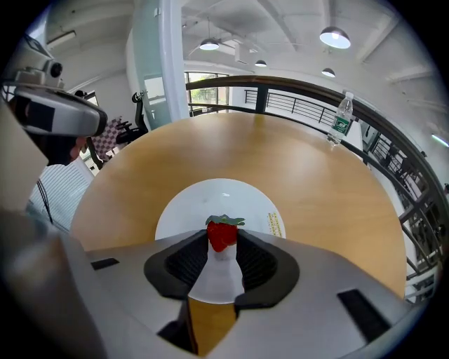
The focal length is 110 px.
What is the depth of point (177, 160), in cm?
22.1
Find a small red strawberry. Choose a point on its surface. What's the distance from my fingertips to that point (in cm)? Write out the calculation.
Where the fingertips would meet: at (217, 227), depth ≈ 10.7 cm
Small red strawberry: at (223, 233), depth ≈ 8.2 cm
Forward = object depth − fingertip depth = 8.2 − 10.7 = -2.5 cm
Right of the fingertips ≈ 0.7 cm
Down from the fingertips ≈ -0.6 cm
Straight-line distance = √(forward² + right² + down²) = √((-2.5)² + 0.7² + (-0.6)²) = 2.7 cm
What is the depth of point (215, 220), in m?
0.092
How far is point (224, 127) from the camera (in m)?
0.362
